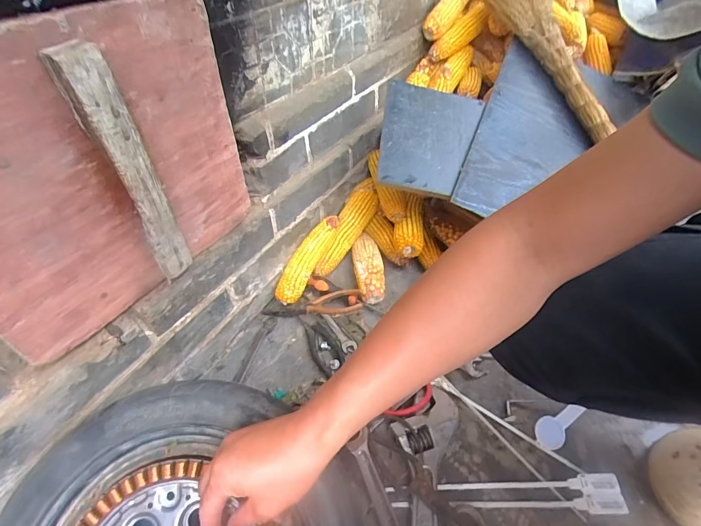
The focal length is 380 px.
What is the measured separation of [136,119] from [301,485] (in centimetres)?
38.9

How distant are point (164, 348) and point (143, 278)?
0.109 m

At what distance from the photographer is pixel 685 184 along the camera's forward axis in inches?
8.86

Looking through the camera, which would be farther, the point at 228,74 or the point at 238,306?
the point at 238,306

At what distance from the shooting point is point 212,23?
0.456 meters

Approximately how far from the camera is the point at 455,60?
2.939 ft

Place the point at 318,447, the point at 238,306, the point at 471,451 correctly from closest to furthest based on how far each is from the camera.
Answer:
the point at 318,447, the point at 471,451, the point at 238,306

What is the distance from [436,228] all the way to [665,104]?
489mm

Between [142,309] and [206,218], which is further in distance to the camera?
[206,218]

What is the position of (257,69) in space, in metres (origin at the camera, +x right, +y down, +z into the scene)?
(-0.129, -0.268, 0.537)

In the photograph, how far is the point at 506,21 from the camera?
0.864 metres

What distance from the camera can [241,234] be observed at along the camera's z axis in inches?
22.77

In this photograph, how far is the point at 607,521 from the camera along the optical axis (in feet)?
1.506

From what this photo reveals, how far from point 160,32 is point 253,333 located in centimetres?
45.1

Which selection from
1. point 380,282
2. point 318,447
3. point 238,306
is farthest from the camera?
point 380,282

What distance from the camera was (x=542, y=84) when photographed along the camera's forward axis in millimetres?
767

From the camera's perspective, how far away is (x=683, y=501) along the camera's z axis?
0.446 m

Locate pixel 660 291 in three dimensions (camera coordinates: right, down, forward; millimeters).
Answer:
(261, 24, 314)

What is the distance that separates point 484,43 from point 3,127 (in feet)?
3.260

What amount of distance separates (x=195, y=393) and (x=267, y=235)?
0.983 ft

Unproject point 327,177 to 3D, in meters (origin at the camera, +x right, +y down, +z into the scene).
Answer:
(-0.043, -0.163, 0.736)

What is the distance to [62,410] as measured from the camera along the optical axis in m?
0.430

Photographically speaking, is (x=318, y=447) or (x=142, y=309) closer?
(x=318, y=447)
